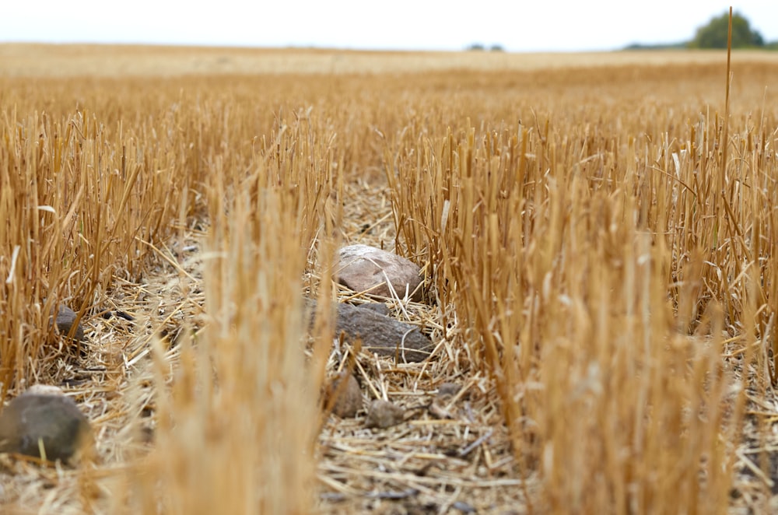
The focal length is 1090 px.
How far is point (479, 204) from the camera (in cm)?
127.7
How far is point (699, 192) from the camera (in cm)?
141.8
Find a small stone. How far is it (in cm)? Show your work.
Location: (377, 272)
Opposite edges: (338, 261), (419, 284)
Span in pixels = sqrt((419 - 338)**2 + (284 - 261)**2) = 84 px
Actual span ~ 11.8 cm
Distance from the camera = focal length * actual span / span in pixels = 1090 * 11.8 / 84 = 153.1 cm
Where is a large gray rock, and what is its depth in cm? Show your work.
Location: (377, 331)
Opposite edges: (306, 305), (430, 352)
Span in pixels = sqrt((430 - 306)**2 + (352 - 305)**2) = 133 px
Actual span ~ 16.3 cm
Distance from the camera = focal length * actual span / span in pixels = 1090 * 16.3 / 133 = 133.6 cm
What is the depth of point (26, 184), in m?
1.261
